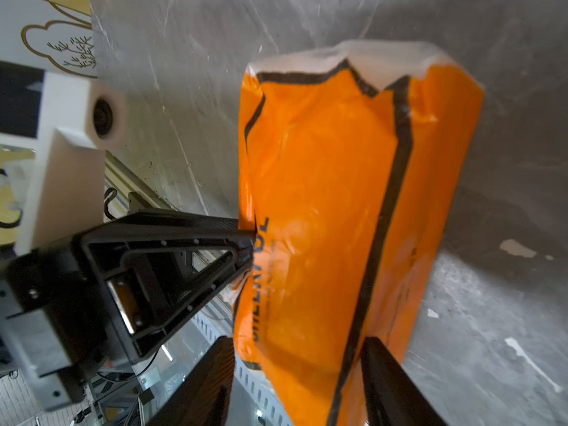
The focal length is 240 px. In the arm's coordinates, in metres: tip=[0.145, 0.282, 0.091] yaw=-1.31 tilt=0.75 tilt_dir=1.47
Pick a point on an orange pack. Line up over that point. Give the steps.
Orange pack: at (359, 116)
Going straight down, the gripper lands at: (294, 349)
Error right in the picture ~ 0.016 m
Error up in the picture ~ 0.081 m
Picture right, in the arm's axes = (cos(yaw), sin(yaw)) = (cos(-1.31), sin(-1.31)) = (0.258, -0.966)
Picture up, in the arm's axes = (-sin(yaw), cos(yaw)) = (0.966, 0.258)
Move = error right * picture right + error up * picture up = 0.016 * (0.258, -0.966) + 0.081 * (0.966, 0.258) = (0.082, 0.005) m
New position = tip + move = (0.145, 0.282) + (0.082, 0.005) = (0.227, 0.287) m
Length of the move = sqrt(0.082**2 + 0.005**2) = 0.082 m
Lined up before the move (within 0.02 m)? 0.082 >= 0.02, so no
